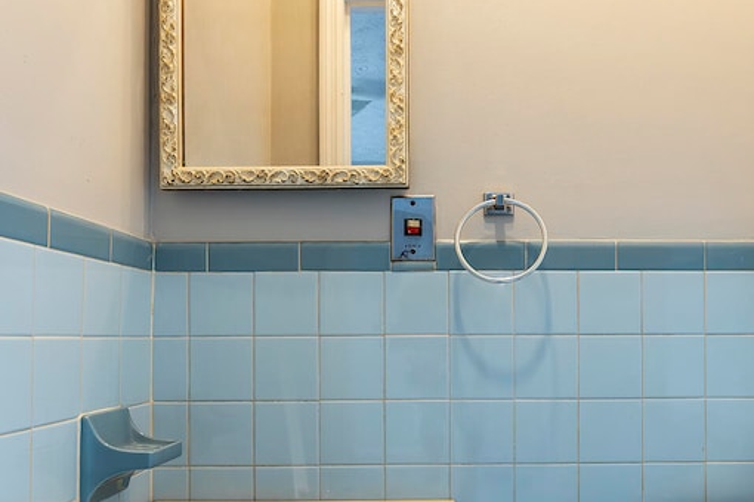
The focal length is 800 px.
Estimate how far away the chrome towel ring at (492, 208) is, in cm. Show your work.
Edges: (453, 240), (549, 239)
True size ≈ 17.3 cm
Apparent size = √((549 - 453)² + (240 - 239)²) = 96 px
Depth = focal length · true size / apparent size = 800 · 17.3 / 96 = 144.2 cm
